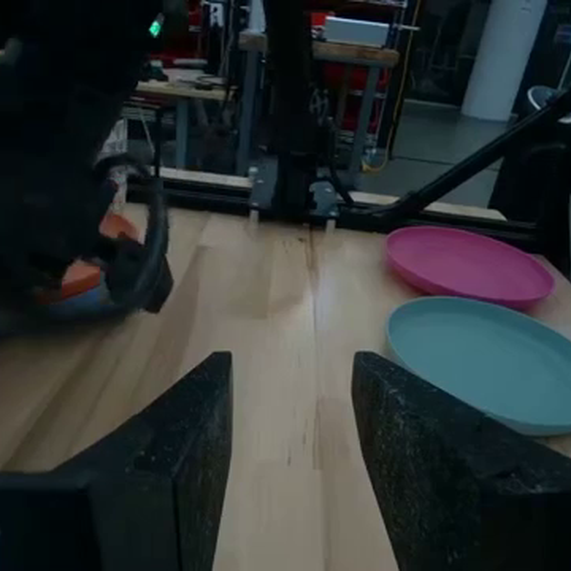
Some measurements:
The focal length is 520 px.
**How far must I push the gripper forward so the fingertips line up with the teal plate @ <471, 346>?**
approximately 0.334m

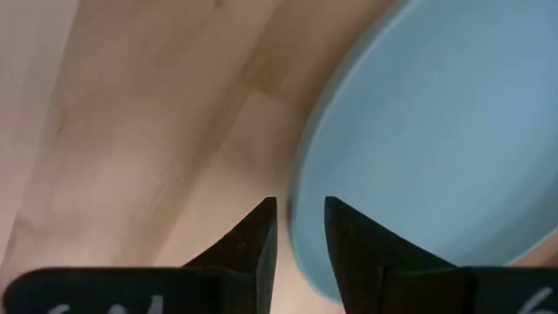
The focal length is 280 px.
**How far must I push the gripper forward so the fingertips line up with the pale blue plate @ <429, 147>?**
approximately 0.033m

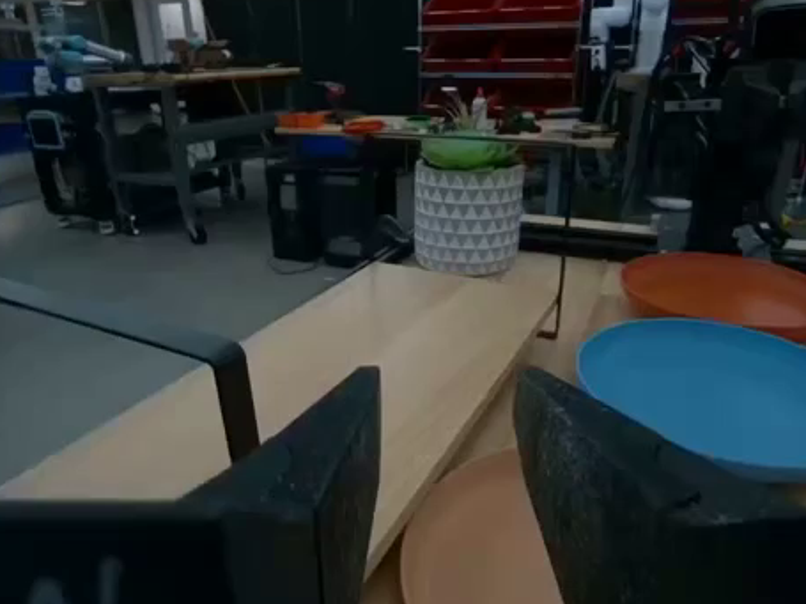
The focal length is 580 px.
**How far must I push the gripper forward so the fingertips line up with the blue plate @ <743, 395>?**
approximately 0.281m

